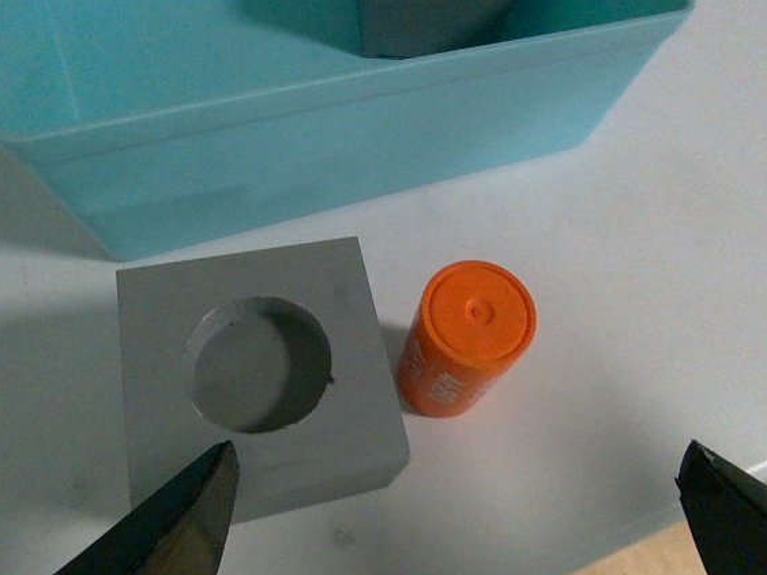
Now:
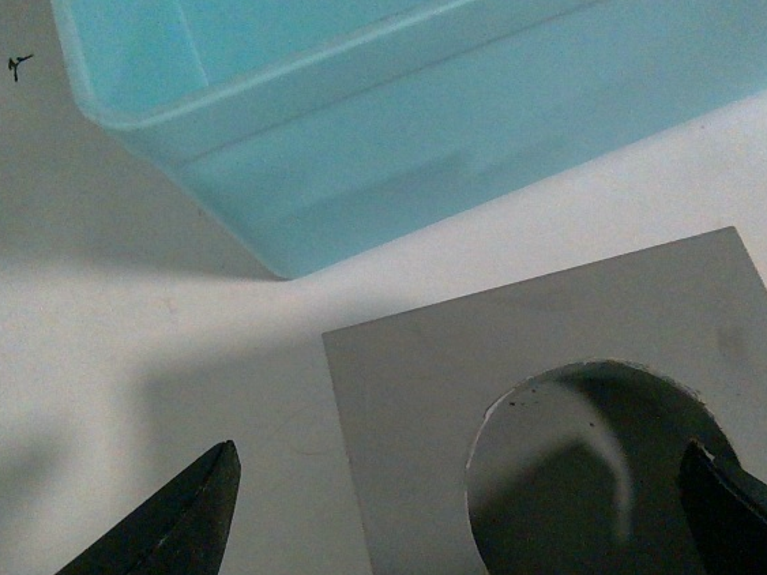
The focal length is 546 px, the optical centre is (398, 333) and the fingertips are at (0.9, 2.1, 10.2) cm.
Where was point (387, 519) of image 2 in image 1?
[135, 368]
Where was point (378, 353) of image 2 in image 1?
[147, 283]
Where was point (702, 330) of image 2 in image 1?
[327, 285]
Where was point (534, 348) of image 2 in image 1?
[236, 287]
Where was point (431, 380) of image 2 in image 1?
[175, 299]
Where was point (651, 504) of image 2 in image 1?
[297, 379]
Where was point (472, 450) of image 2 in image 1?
[191, 335]
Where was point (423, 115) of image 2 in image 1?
[206, 159]
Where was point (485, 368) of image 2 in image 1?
[206, 295]
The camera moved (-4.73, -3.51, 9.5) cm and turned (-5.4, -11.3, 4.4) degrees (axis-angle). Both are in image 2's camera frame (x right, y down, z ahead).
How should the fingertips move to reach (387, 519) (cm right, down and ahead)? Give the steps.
In image 1: (135, 368)
Lens distortion: small
Corrected for the turn = (135, 368) rotated by (5.4, 11.3, -4.4) degrees = (259, 330)
Shift in y = 330 − 519 = -189 px
Pixels from centre = 330 − 333 = -3 px
Depth = (focal length × move down − pixels from centre × move ahead) ÷ shift = (546 × (-3.51) − (-3) × 9.5) ÷ (-189) = (-1916.46 − (-28.5)) ÷ (-189) = -1887.96 ÷ (-189) = 10.0 cm
Right of the camera = (x − centre x) × depth ÷ focal length = (387 − 398) × 10.0 ÷ 546 = -0.2 cm
Down from the camera = (y − centre y) × depth ÷ focal length = (519 − 333) × 10.0 ÷ 546 = 3.4 cm
From the fingertips = (right, down, depth) − fingertips = (-0.2, 3.4, 10.0) − (0.9, 2.1, 10.2) = (-1.1, 1.3, -0.2) cm
Would closing now pinch that exact spot? maybe
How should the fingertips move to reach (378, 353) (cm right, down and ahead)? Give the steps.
In image 1: (147, 283)
Lens distortion: small
Corrected for the turn = (147, 283) rotated by (5.4, 11.3, -4.4) degrees = (261, 250)
Shift in x = 261 − 378 = -117 px
Pixels from centre = 261 − 398 = -137 px
Depth = (focal length × move right − pixels from centre × move ahead) ÷ shift = (546 × (-4.73) − (-137) × 9.5) ÷ (-117) = (-2582.58 − (-1301.5)) ÷ (-117) = -1281.08 ÷ (-117) = 10.9 cm
Right of the camera = (x − centre x) × depth ÷ focal length = (378 − 398) × 10.9 ÷ 546 = -0.4 cm
Down from the camera = (y − centre y) × depth ÷ focal length = (353 − 333) × 10.9 ÷ 546 = 0.4 cm
From the fingertips = (right, down, depth) − fingertips = (-0.4, 0.4, 10.9) − (0.9, 2.1, 10.2) = (-1.3, -1.7, 0.7) cm
Would closing now pinch that exact spot? no
